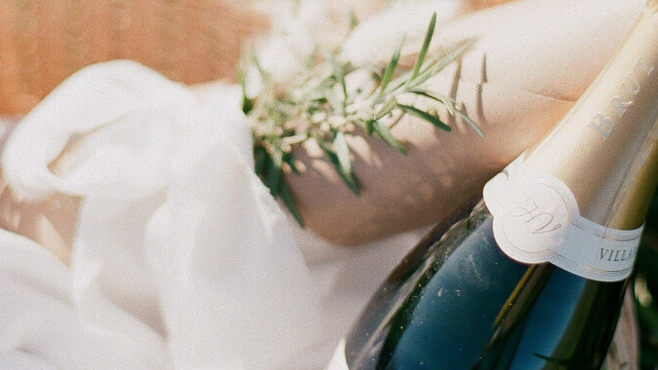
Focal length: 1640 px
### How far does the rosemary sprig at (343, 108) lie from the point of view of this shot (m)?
About 0.561 meters.

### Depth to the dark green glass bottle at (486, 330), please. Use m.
Maybe 0.542 meters.

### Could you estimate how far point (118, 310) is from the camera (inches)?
Looks like 23.2 inches.

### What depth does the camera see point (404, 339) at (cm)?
55.0 centimeters, roughly.

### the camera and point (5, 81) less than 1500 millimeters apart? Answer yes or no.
yes

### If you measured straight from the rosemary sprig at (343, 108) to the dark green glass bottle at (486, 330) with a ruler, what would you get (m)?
roughly 0.088 meters

